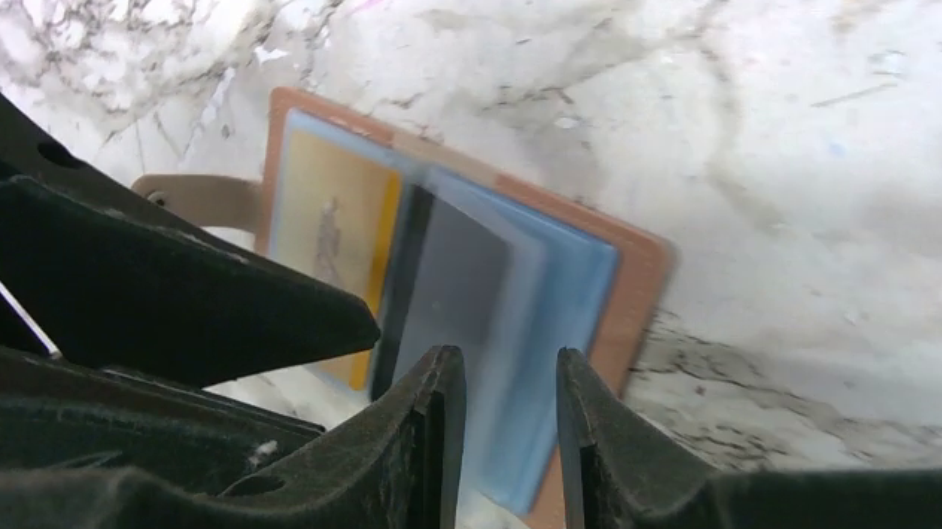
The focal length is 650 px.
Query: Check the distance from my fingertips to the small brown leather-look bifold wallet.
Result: roughly 62 mm
